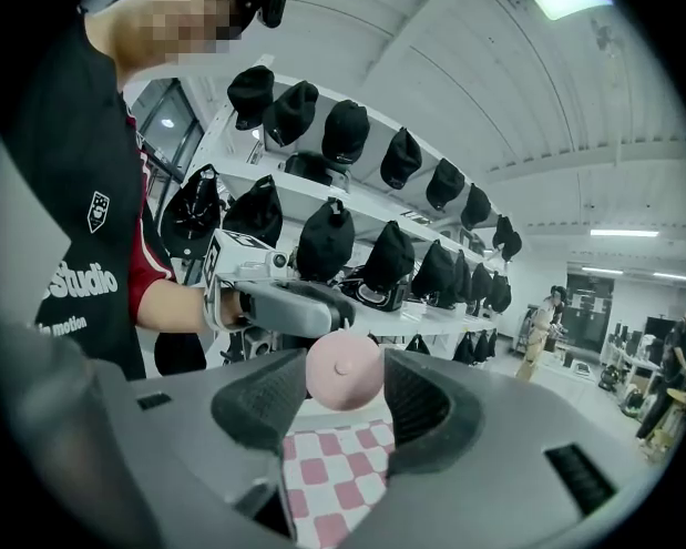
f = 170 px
Input: how far apart the point at (344, 367) and point (195, 311)
Give it in cm. Round it. Reply in plain English.
Output: Taking depth into account, the point at (344, 367) and point (195, 311) are 21 centimetres apart.
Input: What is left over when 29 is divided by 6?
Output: The remainder is 5.
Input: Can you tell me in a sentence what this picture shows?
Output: A gripper holds a round pink object above a pink and white checked surface, with a person in a dark shirt standing beside shelves of black caps in a bright workspace.
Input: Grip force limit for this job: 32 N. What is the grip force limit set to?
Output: 32 N
Input: If I'm looking through this camera, how far away is point (326, 318), in cm? Round it. Reply in plain English.
Output: The camera is separated from point (326, 318) by 11 centimetres.
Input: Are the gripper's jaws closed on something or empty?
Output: They are closed on a round object.
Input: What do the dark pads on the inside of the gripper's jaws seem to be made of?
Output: Rubber or soft plastic
